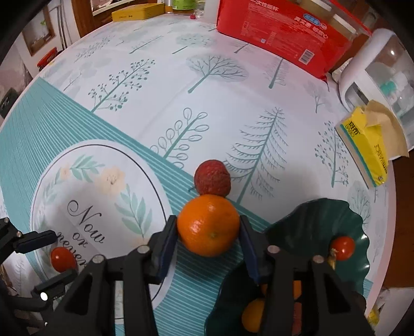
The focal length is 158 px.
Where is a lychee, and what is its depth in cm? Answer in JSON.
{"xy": [212, 180], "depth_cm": 11.7}
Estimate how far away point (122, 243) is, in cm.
11.7
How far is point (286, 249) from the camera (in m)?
0.124
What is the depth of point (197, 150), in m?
0.152
